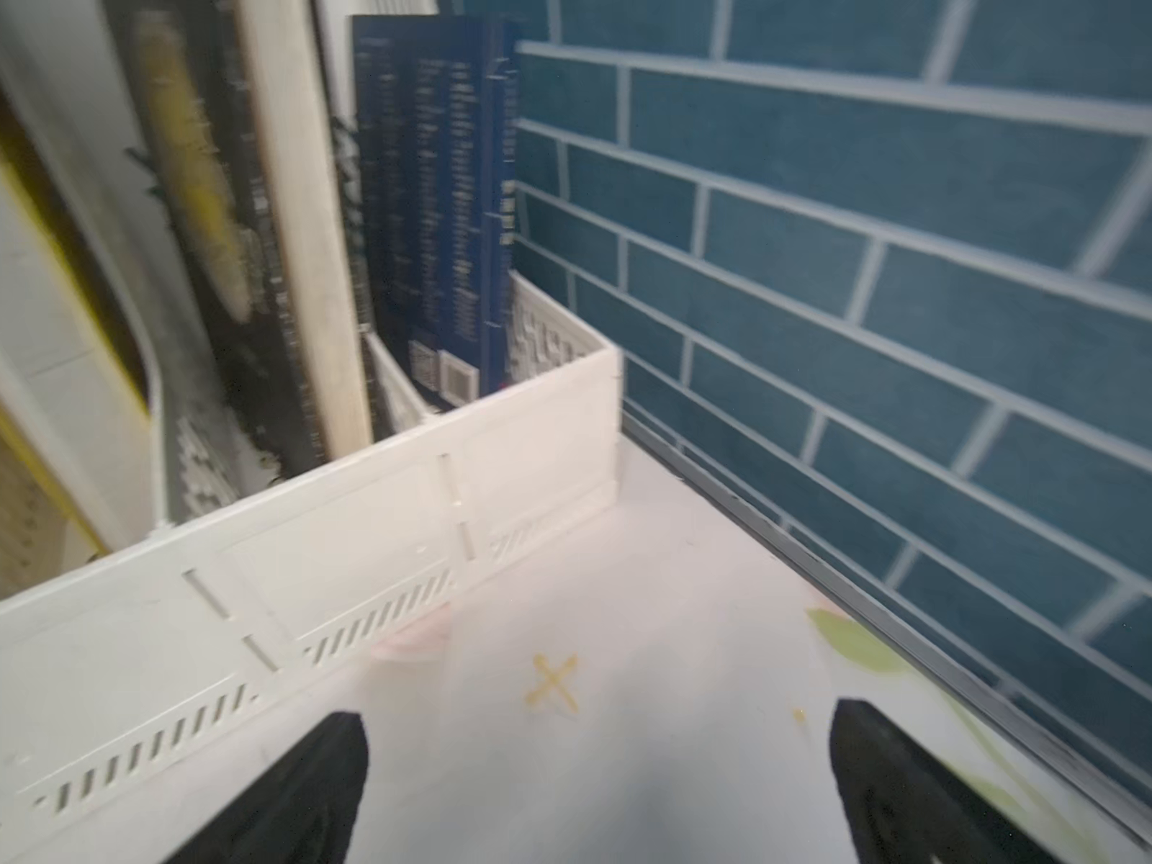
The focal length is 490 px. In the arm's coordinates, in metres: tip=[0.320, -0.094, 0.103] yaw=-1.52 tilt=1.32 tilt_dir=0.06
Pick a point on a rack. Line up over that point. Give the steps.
Rack: pixel (335, 552)
Going straight down, the gripper lands at: (592, 853)
Gap right in the picture ≈ -0.091 m
Gap up in the picture ≈ 0.069 m
Picture right, in the arm's axes = (cos(yaw), sin(yaw)) = (cos(-1.52), sin(-1.52)) = (0.051, -0.999)
Picture up, in the arm's axes = (-sin(yaw), cos(yaw)) = (0.999, 0.051)
Move = gap right × picture right + gap up × picture up = -0.091 × (0.051, -0.999) + 0.069 × (0.999, 0.051) = (0.064, 0.094) m
New position = tip + move = (0.320, -0.094) + (0.064, 0.094) = (0.384, 0.000) m
Distance to move = √(0.064² + 0.094²) = 0.114 m
Lined up already (within 0.02 m)? 0.114 ≥ 0.02, so no
